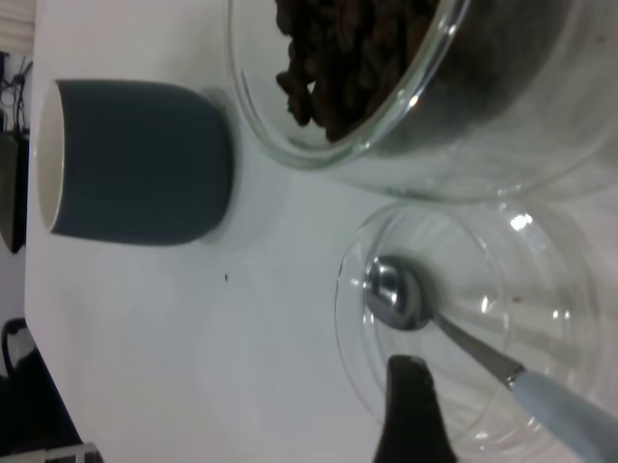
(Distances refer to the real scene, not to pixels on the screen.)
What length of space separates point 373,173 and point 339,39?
0.091 meters

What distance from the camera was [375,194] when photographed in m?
0.227

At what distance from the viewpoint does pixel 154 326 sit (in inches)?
17.12

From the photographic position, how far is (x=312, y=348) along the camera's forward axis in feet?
0.866

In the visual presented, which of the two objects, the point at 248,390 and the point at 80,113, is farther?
the point at 248,390

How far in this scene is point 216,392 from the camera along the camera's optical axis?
348 mm

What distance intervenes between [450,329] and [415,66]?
0.113 metres

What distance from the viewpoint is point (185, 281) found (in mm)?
386

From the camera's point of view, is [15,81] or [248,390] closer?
[248,390]

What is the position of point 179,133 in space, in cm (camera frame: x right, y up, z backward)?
(-6.5, 5.4, -30.5)

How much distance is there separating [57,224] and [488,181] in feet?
0.680

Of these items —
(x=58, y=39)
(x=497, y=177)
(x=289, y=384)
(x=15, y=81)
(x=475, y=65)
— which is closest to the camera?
(x=475, y=65)

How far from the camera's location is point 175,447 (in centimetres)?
40.4

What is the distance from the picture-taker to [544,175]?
16.6cm

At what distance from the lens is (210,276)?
354mm

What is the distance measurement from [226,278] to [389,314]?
151mm

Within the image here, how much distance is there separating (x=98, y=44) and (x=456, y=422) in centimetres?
49.2

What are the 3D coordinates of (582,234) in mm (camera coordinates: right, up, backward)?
(74, 1, -158)

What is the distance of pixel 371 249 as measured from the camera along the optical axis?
22.8 cm

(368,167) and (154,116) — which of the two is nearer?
(368,167)

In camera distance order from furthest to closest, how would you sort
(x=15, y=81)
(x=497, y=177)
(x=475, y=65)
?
(x=15, y=81)
(x=497, y=177)
(x=475, y=65)

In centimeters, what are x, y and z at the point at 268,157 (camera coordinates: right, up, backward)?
(-1.7, 4.0, -29.4)
